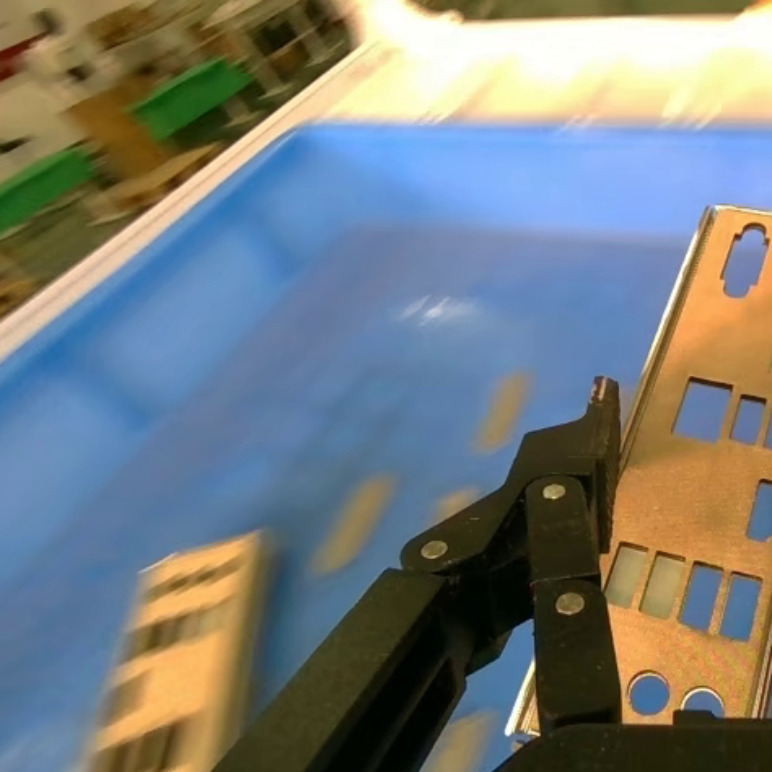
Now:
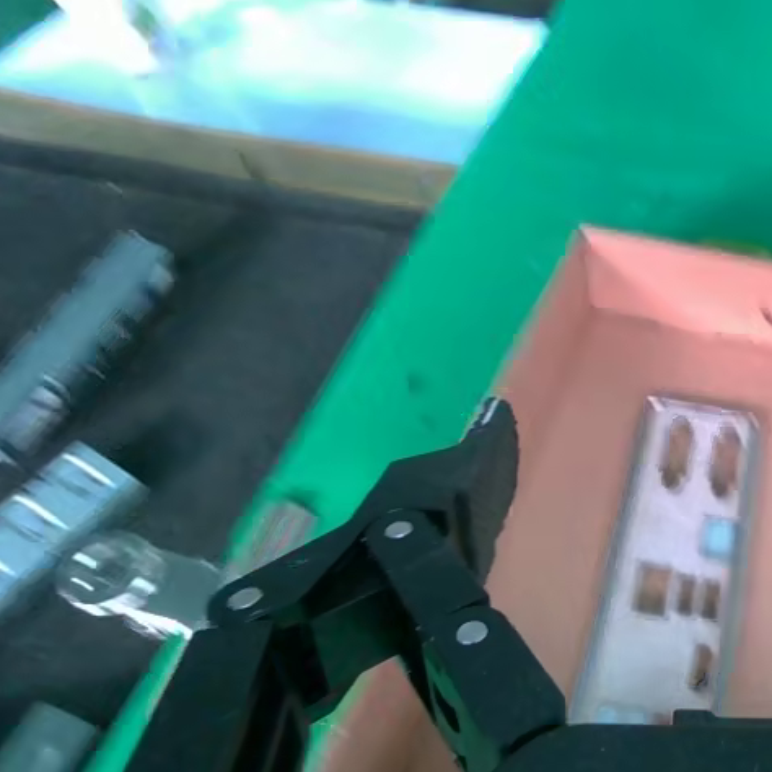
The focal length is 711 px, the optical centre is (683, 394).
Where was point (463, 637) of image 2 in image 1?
on the gripper
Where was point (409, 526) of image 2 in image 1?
on the gripper
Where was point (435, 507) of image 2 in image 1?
on the gripper
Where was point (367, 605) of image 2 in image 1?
on the gripper
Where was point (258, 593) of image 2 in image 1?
on the gripper
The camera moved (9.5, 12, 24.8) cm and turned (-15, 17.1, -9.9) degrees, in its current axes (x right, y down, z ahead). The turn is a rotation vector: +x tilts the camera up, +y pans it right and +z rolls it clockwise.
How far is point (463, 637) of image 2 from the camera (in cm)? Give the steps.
Match in image 1: it moves with the camera, so can't triangulate
Depth ≈ 8.7 cm
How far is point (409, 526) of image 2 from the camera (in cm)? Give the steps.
Match in image 1: it moves with the camera, so can't triangulate
Depth ≈ 11.0 cm
